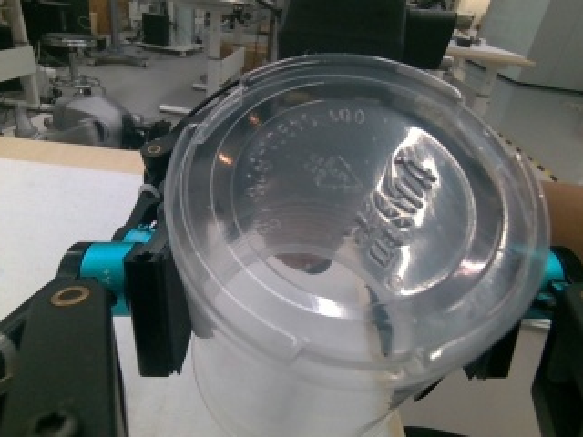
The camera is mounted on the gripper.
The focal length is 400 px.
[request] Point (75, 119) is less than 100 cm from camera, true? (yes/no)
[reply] no
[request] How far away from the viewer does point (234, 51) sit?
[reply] roughly 282.0 cm
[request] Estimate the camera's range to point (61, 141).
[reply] roughly 170.4 cm
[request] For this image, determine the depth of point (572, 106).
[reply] roughly 490.0 cm
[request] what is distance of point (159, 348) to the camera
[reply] roughly 8.2 cm
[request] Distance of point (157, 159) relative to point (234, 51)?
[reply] roughly 294.4 cm
